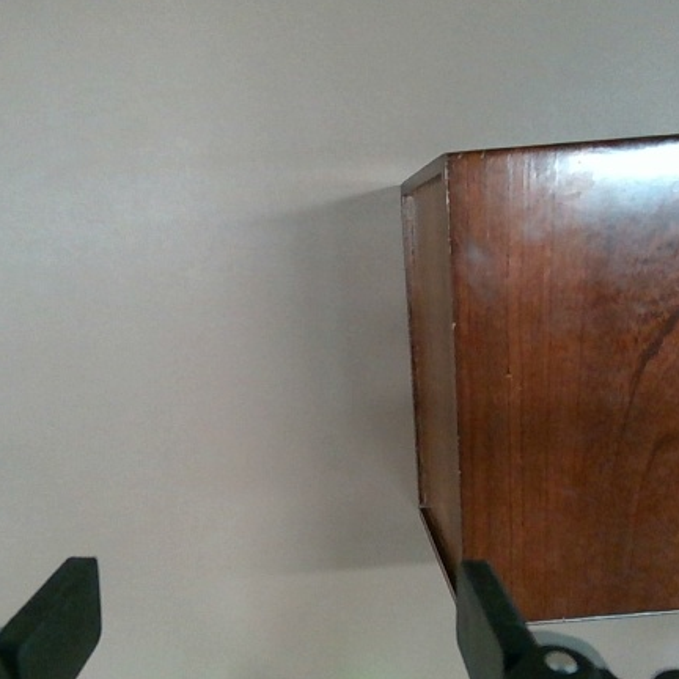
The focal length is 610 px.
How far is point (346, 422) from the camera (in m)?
0.65
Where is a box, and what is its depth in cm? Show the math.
Pixel: (626, 373)
Opposite edges: (606, 142), (633, 611)
Size in the image = sqrt((633 - 606)**2 + (611 - 142)**2) = 470 px
True size ~ 34.0 cm
Distance from the camera = focal length * true size / size in the image = 610 * 34.0 / 470 = 44.1 cm
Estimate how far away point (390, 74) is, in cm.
58.5
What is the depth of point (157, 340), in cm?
63.5
